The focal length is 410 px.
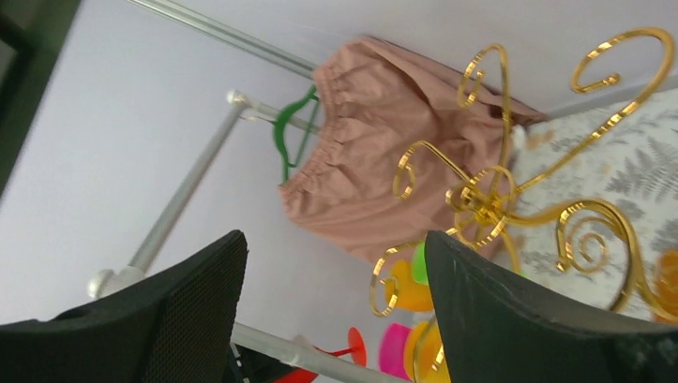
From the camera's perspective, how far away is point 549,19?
0.52 m

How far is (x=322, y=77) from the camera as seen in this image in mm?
721

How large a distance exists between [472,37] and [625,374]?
65.2 cm

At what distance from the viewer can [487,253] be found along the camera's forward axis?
0.78 meters

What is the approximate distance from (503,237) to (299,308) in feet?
1.58

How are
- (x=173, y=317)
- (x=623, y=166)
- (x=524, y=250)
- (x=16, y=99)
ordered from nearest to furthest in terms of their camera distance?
(x=173, y=317), (x=623, y=166), (x=524, y=250), (x=16, y=99)

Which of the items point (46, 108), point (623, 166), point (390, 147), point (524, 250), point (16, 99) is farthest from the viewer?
point (16, 99)

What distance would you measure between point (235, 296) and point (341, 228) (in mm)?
743

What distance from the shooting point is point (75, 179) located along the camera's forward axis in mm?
851

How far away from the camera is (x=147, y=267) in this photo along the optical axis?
416 mm

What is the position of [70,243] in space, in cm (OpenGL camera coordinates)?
(-56.5, -11.1, -85.0)

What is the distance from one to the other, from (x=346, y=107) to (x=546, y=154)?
1.210ft

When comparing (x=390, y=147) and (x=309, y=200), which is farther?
(x=309, y=200)

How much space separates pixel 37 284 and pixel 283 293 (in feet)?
1.67

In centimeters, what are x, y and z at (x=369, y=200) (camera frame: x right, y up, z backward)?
(6.5, -1.9, -84.6)

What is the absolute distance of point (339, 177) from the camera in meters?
0.81

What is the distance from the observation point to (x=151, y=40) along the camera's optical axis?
2.887 feet

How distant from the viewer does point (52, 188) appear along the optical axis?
84.3 centimetres

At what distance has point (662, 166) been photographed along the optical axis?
505mm

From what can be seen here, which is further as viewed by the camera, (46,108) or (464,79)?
(46,108)

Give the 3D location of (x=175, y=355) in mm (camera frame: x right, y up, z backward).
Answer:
(-34, -35, -86)

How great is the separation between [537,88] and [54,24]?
2437 millimetres

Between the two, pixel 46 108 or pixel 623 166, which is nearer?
pixel 623 166
